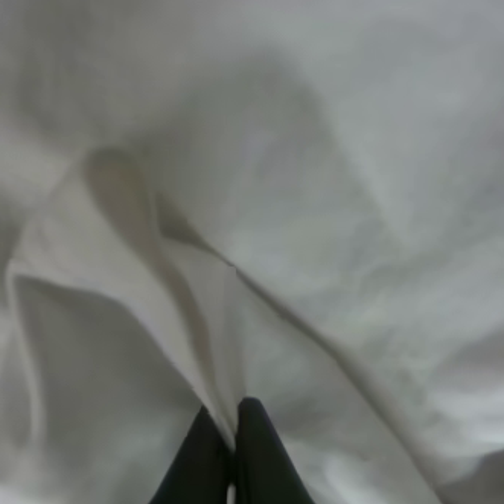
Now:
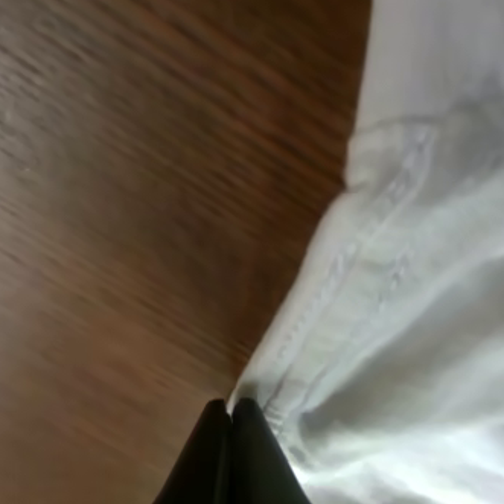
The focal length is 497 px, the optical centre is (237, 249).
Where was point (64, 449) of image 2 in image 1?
out of view
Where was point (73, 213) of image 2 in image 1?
out of view
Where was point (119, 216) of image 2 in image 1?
out of view
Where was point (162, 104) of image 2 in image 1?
out of view
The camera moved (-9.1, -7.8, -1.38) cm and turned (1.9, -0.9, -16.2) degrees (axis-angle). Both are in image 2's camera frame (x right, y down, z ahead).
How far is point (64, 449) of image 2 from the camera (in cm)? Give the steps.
Same point in image 1: out of view, so can't triangulate
Estimated depth ≈ 12.5 cm
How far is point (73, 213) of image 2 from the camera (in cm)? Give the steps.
Same point in image 1: out of view, so can't triangulate
Estimated depth ≈ 8.8 cm
